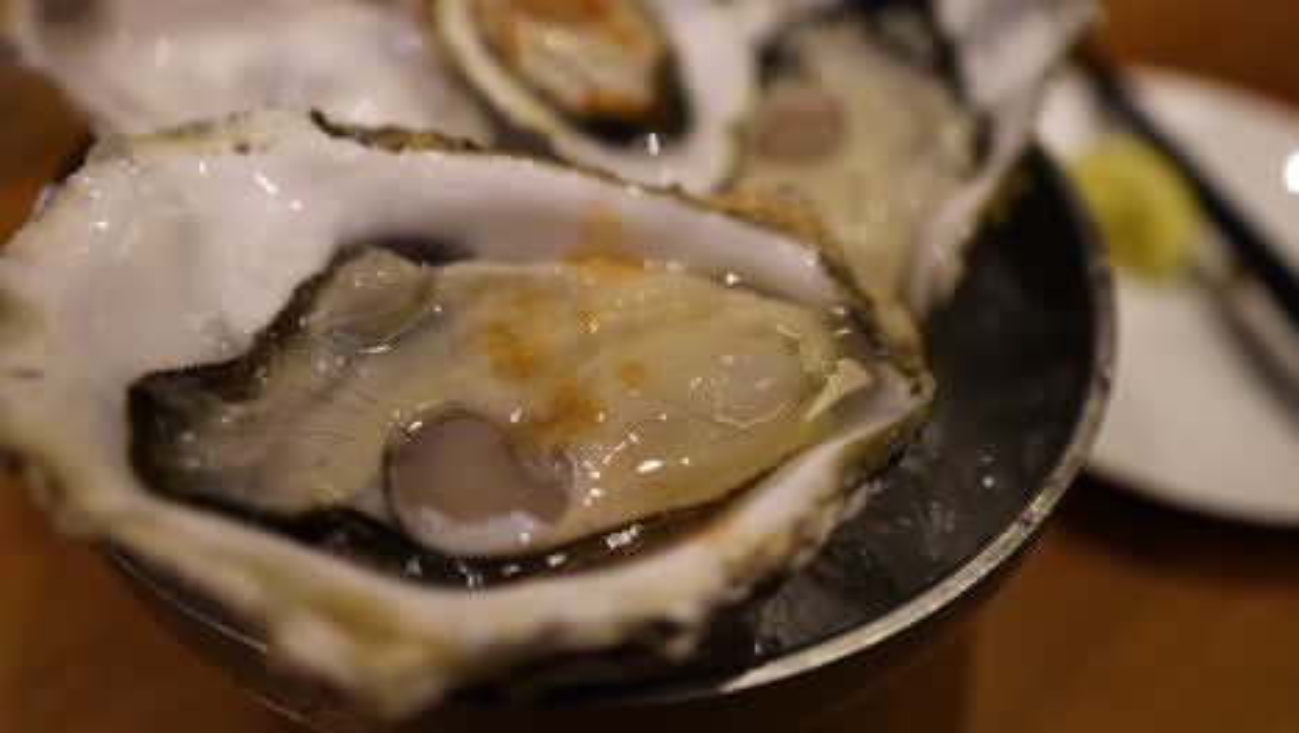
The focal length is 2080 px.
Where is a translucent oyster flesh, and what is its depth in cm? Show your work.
Location: (506, 401)
Opposite edges: (140, 423), (867, 373)
Size in the image = sqrt((867 - 140)**2 + (423 - 373)**2) = 729 px
Physical size ~ 9.2 cm
Distance from the camera = focal length * physical size / size in the image = 2080 * 9.2 / 729 = 26.2 cm
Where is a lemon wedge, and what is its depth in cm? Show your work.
Location: (1136, 206)
Opposite edges: (1097, 140), (1178, 273)
Size in the image = sqrt((1178 - 1097)**2 + (273 - 140)**2) = 156 px
Physical size ~ 3.2 cm
Distance from the camera = focal length * physical size / size in the image = 2080 * 3.2 / 156 = 42.7 cm
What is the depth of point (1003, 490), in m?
0.299
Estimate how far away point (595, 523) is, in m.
0.251
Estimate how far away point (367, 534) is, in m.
0.247
